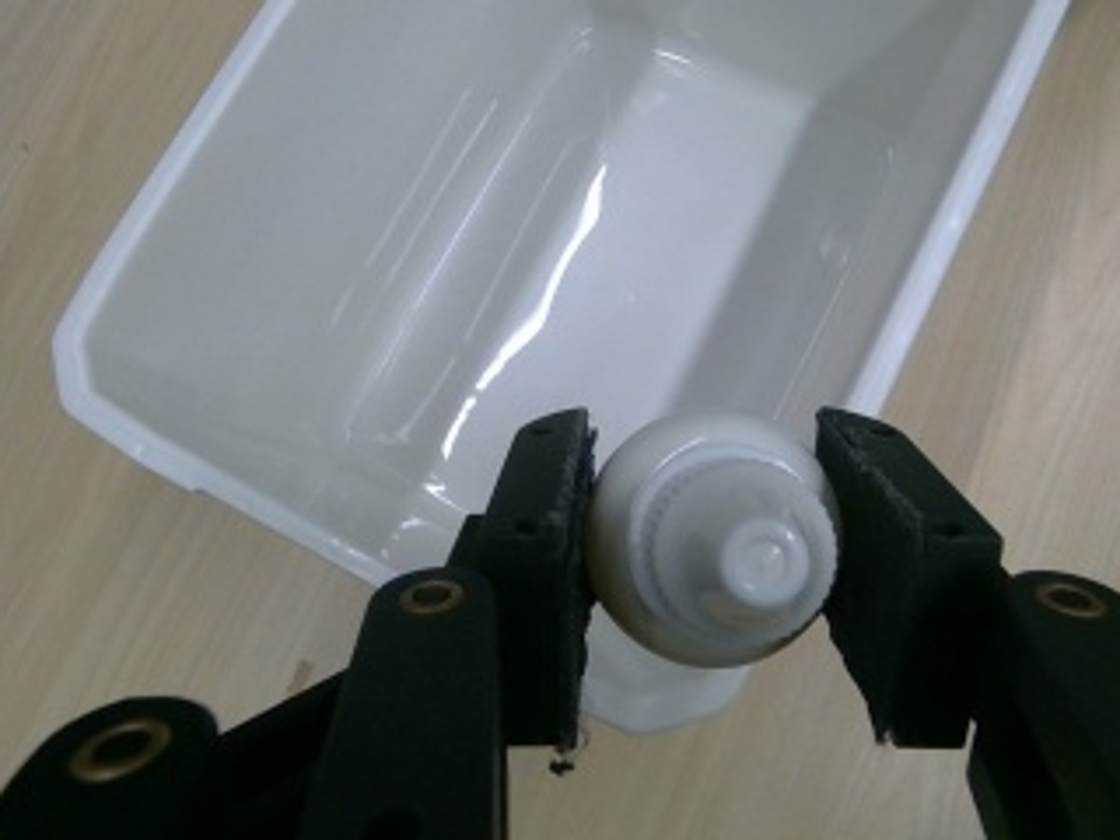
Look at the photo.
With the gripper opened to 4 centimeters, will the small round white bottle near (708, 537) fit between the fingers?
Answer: Yes.
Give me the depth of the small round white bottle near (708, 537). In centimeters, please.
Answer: Around 8.1 centimeters.
